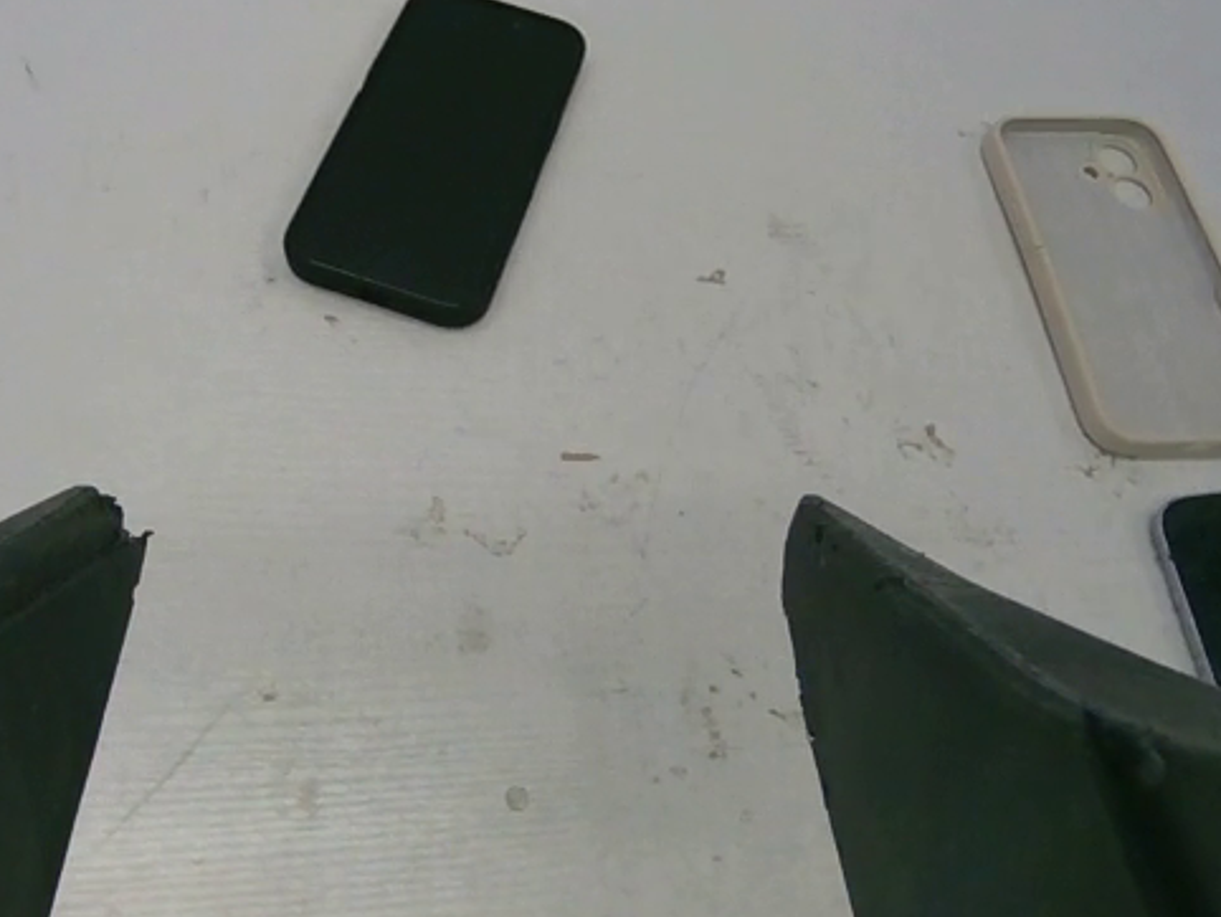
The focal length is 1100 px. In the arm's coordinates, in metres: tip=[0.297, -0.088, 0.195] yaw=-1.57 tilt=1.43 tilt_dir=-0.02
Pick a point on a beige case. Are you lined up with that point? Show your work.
Beige case: pixel (1166, 373)
Spot straight below the gripper: (393, 785)
Offset right in the picture ≈ 0.274 m
Offset up in the picture ≈ 0.151 m
Picture right, in the arm's axes = (cos(yaw), sin(yaw)) = (cos(-1.57), sin(-1.57)) = (0.001, -1.000)
Picture up, in the arm's axes = (-sin(yaw), cos(yaw)) = (1.000, 0.001)
Move = offset right · picture right + offset up · picture up = 0.274 · (0.001, -1.000) + 0.151 · (1.000, 0.001) = (0.151, -0.274) m
Goal = tip + move = (0.297, -0.088) + (0.151, -0.274) = (0.448, -0.362) m
Distance to move = √(0.151² + (-0.274)²) = 0.313 m
Lined up (within 0.02 m)? 0.313 ≥ 0.02, so no
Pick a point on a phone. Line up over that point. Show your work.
Phone: pixel (421, 191)
Spot straight below the gripper: (393, 785)
Offset right in the picture ≈ -0.002 m
Offset up in the picture ≈ 0.203 m
Picture right, in the arm's axes = (cos(yaw), sin(yaw)) = (cos(-1.57), sin(-1.57)) = (0.001, -1.000)
Picture up, in the arm's axes = (-sin(yaw), cos(yaw)) = (1.000, 0.001)
Move = offset right · picture right + offset up · picture up = -0.002 · (0.001, -1.000) + 0.203 · (1.000, 0.001) = (0.203, 0.002) m
Goal = tip + move = (0.297, -0.088) + (0.203, 0.002) = (0.500, -0.086) m
Distance to move = √(0.203² + 0.002²) = 0.203 m
Lined up before the move (within 0.02 m)? 0.203 ≥ 0.02, so no
